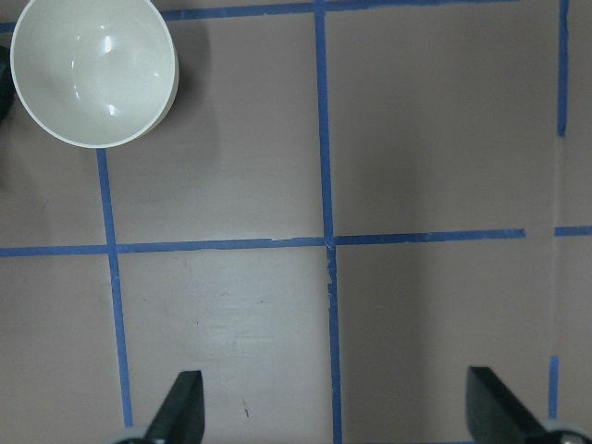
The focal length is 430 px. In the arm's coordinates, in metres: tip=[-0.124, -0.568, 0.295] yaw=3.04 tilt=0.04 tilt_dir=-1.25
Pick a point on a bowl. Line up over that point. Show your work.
Bowl: at (95, 65)
Where the gripper would land: (316, 253)
Error right in the picture ≈ -0.230 m
Error up in the picture ≈ 0.205 m
Picture right, in the arm's axes = (cos(yaw), sin(yaw)) = (cos(3.04), sin(3.04)) = (-0.995, 0.101)
Picture up, in the arm's axes = (-sin(yaw), cos(yaw)) = (-0.101, -0.995)
Move = error right · picture right + error up · picture up = -0.230 · (-0.995, 0.101) + 0.205 · (-0.101, -0.995) = (0.208, -0.227) m
Target = tip + move = (-0.124, -0.568) + (0.208, -0.227) = (0.084, -0.795) m
Distance to move = √(0.208² + (-0.227)²) = 0.308 m
Lined up to begin with (within 0.02 m)? 0.308 ≥ 0.02, so no
